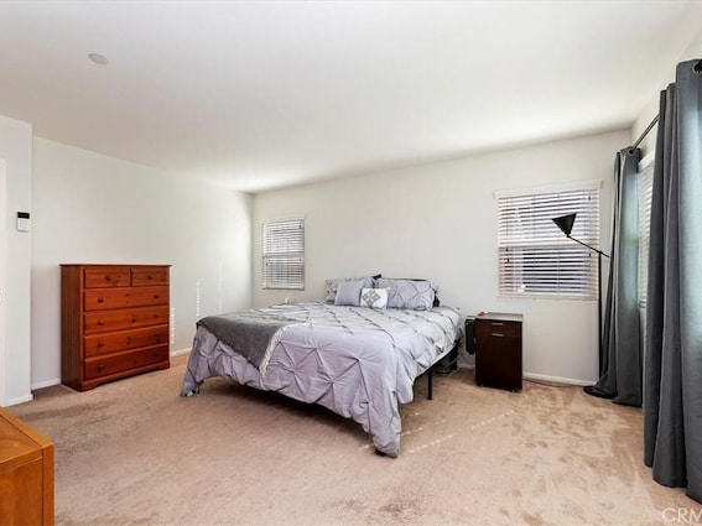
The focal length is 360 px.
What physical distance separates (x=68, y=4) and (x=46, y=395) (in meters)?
3.28

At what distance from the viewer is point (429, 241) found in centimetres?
445

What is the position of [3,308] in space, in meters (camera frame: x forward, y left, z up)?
(2.96, 3.02, -0.40)

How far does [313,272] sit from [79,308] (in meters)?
2.91

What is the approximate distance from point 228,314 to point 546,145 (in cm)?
369

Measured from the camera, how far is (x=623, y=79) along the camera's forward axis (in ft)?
8.61

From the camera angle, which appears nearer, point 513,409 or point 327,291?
point 513,409

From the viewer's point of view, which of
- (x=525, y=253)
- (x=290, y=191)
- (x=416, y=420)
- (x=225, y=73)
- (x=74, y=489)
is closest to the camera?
(x=74, y=489)

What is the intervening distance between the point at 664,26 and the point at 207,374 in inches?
156

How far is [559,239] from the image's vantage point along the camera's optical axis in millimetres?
3780

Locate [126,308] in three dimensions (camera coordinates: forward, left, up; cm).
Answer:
(371, 240, -49)

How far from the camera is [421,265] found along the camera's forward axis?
177 inches

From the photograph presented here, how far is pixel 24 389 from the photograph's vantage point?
3083mm

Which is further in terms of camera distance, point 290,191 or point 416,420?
point 290,191

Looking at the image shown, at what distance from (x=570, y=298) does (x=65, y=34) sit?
4522 millimetres

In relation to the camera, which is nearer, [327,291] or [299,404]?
[299,404]

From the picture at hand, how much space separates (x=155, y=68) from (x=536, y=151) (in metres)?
3.63

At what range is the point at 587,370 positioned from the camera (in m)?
3.66

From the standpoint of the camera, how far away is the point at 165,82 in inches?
96.1

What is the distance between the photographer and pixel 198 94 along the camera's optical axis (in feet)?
8.61

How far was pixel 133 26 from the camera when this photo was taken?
6.17 feet

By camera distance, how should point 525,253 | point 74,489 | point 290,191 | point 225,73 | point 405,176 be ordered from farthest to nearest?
1. point 290,191
2. point 405,176
3. point 525,253
4. point 225,73
5. point 74,489

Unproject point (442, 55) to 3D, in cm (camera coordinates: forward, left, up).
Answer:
(223, -56, 128)
